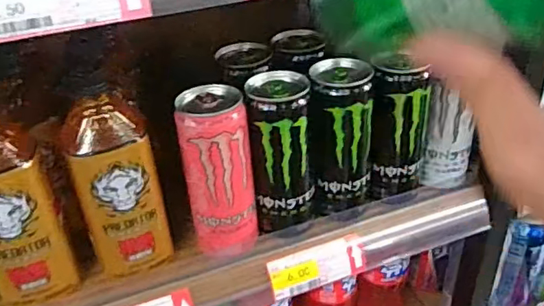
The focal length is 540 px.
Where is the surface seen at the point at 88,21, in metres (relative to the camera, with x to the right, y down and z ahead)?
(-0.103, -0.074, 0.306)

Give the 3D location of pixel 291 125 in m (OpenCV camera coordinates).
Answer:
(0.016, -0.022, 0.435)

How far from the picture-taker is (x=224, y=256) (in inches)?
18.75

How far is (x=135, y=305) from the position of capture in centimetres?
45.4

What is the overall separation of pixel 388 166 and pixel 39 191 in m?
0.299

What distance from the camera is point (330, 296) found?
0.614 m

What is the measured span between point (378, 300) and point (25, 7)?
548 mm

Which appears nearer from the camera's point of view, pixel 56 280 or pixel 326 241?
pixel 56 280

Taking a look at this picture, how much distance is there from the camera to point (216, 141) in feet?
1.372

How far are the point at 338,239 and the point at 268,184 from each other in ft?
0.303

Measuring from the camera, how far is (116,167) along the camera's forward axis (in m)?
0.405

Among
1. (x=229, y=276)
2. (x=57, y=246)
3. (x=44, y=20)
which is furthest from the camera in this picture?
(x=229, y=276)

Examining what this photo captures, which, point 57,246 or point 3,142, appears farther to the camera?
point 57,246

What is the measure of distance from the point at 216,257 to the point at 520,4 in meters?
0.350

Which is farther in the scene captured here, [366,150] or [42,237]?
[366,150]

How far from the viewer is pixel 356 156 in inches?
18.76

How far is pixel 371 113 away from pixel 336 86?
0.041 metres

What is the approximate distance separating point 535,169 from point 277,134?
0.250 m

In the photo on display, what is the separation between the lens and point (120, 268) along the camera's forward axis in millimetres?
454

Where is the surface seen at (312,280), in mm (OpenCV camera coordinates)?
(37, 117, 496)

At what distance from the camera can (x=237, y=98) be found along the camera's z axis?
43.5cm

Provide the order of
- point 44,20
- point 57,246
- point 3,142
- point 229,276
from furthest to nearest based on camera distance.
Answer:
point 229,276, point 57,246, point 3,142, point 44,20

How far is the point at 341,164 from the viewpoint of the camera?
47.7 cm
